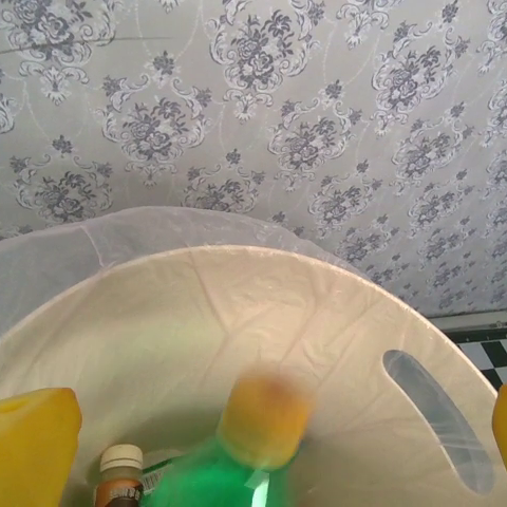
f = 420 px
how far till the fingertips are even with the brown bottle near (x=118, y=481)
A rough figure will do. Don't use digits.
Fourteen centimetres.
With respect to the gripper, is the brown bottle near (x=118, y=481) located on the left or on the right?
Left.
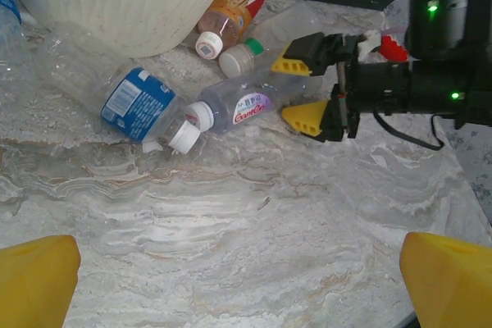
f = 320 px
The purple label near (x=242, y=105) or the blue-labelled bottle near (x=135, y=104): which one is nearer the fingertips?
The blue-labelled bottle.
